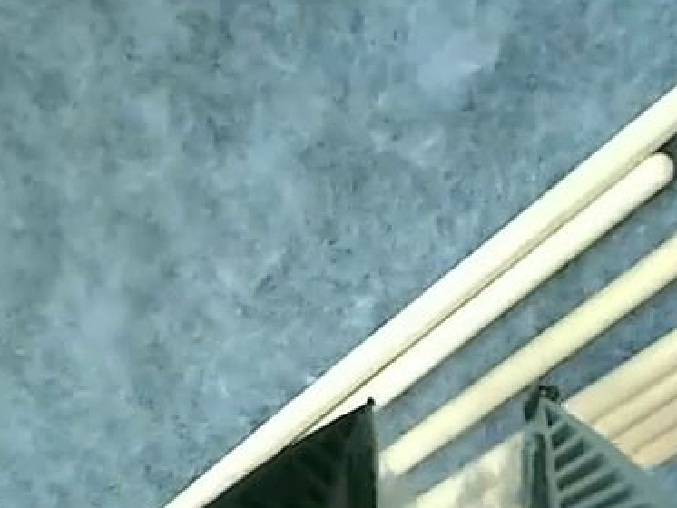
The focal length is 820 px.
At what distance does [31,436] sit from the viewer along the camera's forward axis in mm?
160

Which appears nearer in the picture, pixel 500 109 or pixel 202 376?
pixel 500 109

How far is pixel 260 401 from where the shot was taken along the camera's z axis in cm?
15.1

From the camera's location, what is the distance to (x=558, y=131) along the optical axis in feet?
0.41

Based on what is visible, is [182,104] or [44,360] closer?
[182,104]

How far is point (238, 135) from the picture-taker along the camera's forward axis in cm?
13.2

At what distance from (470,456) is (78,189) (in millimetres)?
83

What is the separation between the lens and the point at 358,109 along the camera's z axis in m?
0.13

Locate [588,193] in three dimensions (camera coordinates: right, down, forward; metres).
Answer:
(0.039, -0.010, 0.126)

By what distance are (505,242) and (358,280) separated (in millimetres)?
26

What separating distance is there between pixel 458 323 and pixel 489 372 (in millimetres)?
12

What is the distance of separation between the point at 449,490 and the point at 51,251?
8.2 centimetres

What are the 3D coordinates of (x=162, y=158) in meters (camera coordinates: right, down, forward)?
(-0.028, -0.015, 0.135)

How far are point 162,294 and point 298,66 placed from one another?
0.152 ft

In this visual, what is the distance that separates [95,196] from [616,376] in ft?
0.30

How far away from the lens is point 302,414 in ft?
0.48

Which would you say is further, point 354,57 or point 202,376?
point 202,376

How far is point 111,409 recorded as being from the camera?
155mm

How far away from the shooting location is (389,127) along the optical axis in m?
0.13

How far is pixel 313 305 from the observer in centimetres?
14.2

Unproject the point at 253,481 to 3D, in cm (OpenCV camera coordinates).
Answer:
(-1.1, 3.0, 10.8)
